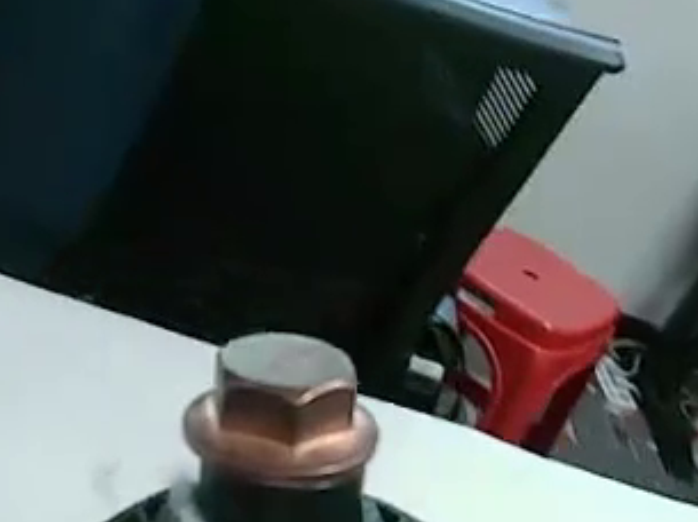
Depth-wise, of the spot at (287, 511) and the spot at (8, 509), the nearer is the spot at (287, 511).
From the viewpoint of this photo, the spot at (257, 420) is 0.114 m away.
The depth of the spot at (5, 5) is 0.653 m.
The z-distance from the camera to the spot at (67, 30) is 0.654 m.
